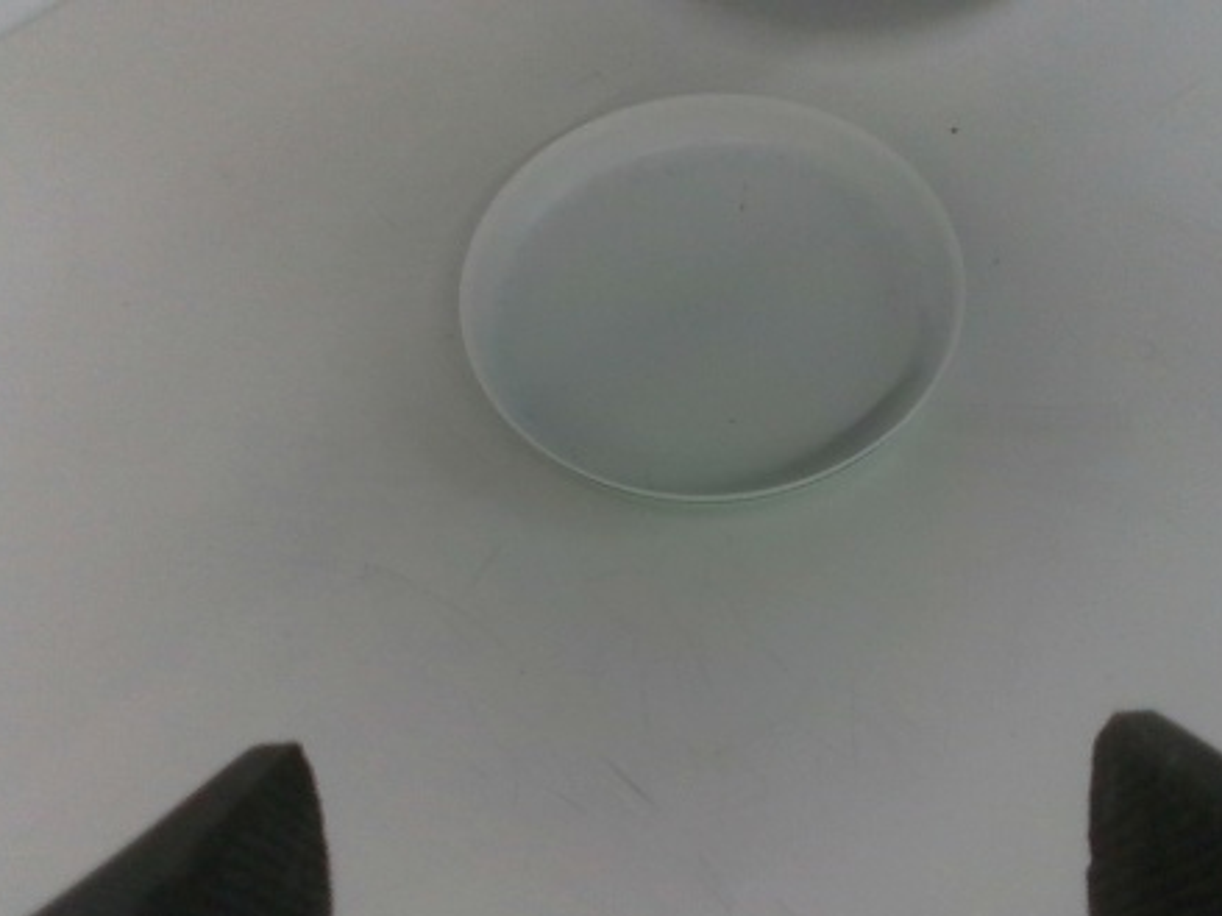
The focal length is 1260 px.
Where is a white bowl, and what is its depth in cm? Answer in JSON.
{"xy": [711, 293], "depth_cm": 49.9}
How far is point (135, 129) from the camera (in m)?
0.572
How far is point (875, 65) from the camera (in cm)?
57.6
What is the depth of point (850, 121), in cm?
55.9
